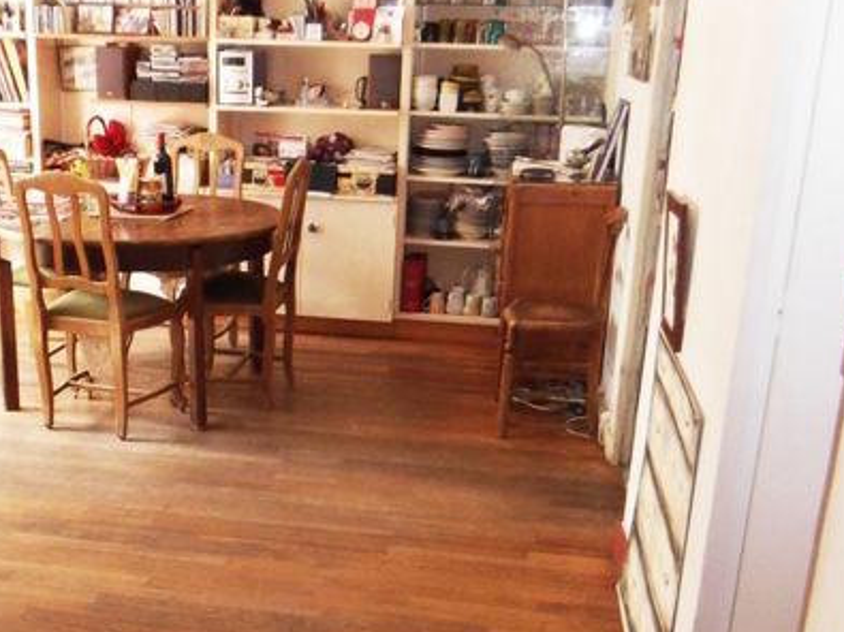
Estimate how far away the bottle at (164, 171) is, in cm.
504.8
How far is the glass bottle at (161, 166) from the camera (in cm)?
504.8
